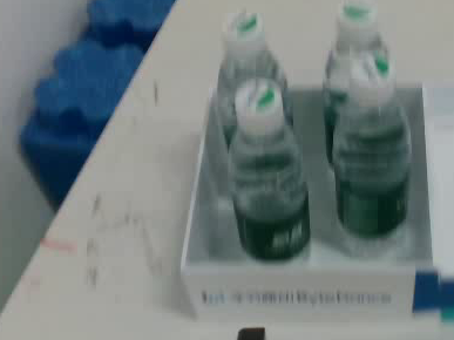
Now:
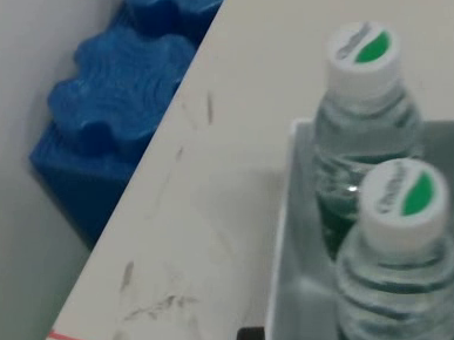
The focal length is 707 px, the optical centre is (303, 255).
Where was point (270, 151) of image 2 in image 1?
[199, 121]
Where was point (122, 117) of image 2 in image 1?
[90, 103]
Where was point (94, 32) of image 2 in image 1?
[68, 44]
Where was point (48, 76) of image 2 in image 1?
[32, 77]
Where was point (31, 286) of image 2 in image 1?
[16, 241]
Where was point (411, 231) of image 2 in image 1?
[264, 120]
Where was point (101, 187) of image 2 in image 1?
[69, 159]
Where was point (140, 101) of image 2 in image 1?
[103, 91]
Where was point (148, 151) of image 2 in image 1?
[110, 123]
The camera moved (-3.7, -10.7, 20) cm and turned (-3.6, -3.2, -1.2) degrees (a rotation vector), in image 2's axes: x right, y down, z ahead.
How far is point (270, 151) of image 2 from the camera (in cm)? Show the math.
Same point in image 1: (199, 121)
Lens distortion: small
With the camera's turn undone = (199, 121) rotated by (3.6, 3.2, 1.2) degrees = (241, 74)
Shift in y = 74 − 151 = -77 px
Pixels from centre = 74 − 255 = -181 px
Depth = (focal length × move down − pixels from centre × move ahead) ÷ shift = (707 × (-10.7) − (-181) × 20) ÷ (-77) = (-7564.9 − (-3620)) ÷ (-77) = -3944.9 ÷ (-77) = 51.2 cm
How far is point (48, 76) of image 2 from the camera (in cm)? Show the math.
Same point in image 1: (32, 77)
Lens distortion: small
With the camera's turn undone = (32, 77) rotated by (3.6, 3.2, 1.2) degrees = (76, 28)
Shift in y = 28 − 76 = -48 px
Pixels from centre = 28 − 255 = -227 px
Depth = (focal length × move down − pixels from centre × move ahead) ÷ shift = (707 × (-10.7) − (-227) × 20) ÷ (-48) = (-7564.9 − (-4540)) ÷ (-48) = -3024.9 ÷ (-48) = 63.0 cm
